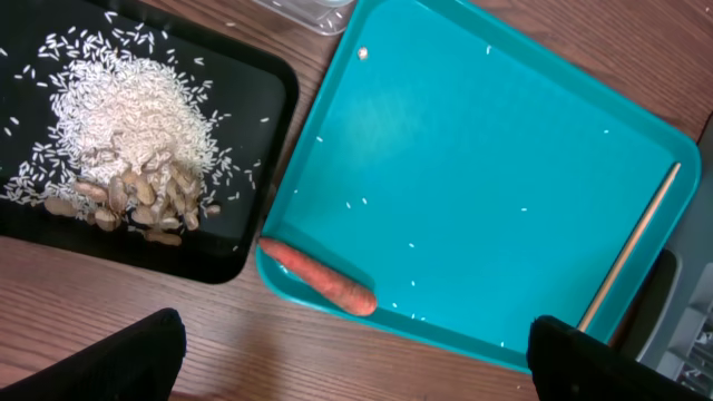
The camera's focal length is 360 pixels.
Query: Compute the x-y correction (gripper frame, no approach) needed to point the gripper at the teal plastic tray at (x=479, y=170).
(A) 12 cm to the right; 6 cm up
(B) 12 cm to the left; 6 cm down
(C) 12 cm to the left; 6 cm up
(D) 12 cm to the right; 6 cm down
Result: D
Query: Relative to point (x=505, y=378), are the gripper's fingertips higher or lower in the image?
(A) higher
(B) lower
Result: A
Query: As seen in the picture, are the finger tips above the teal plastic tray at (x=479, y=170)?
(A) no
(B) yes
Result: A
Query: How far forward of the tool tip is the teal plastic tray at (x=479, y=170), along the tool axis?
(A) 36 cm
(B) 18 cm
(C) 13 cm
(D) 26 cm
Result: D
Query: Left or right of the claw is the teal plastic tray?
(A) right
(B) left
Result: A
